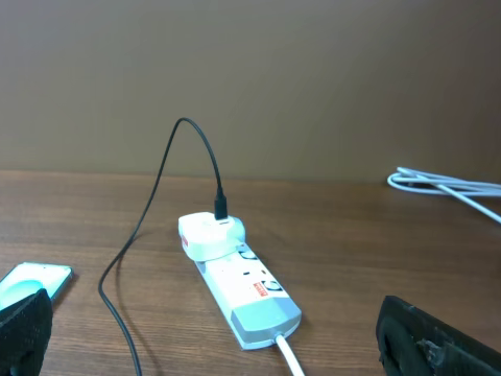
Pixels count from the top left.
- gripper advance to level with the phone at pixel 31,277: 219 mm
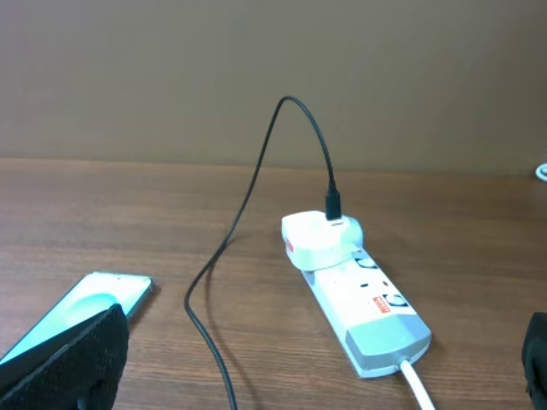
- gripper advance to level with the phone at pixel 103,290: 219 mm
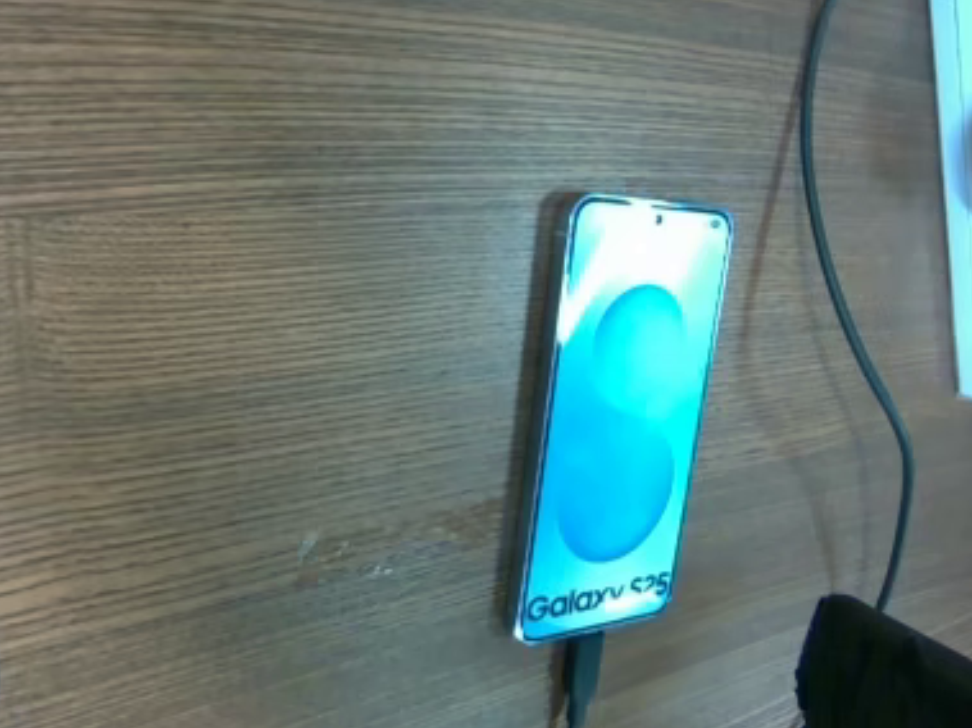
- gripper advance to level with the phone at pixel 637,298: 173 mm
